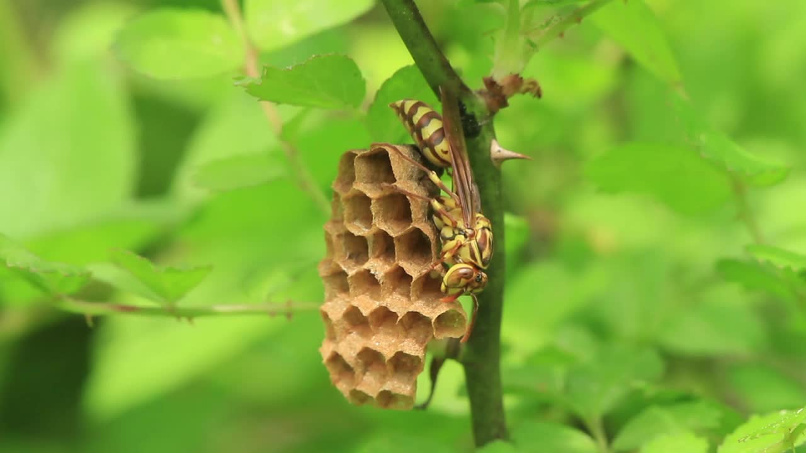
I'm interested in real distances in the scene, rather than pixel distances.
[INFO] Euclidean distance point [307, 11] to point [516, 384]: 2 inches
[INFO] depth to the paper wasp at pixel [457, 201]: 5 inches
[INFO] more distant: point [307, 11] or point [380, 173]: Point [307, 11]
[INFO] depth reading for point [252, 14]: 7 inches
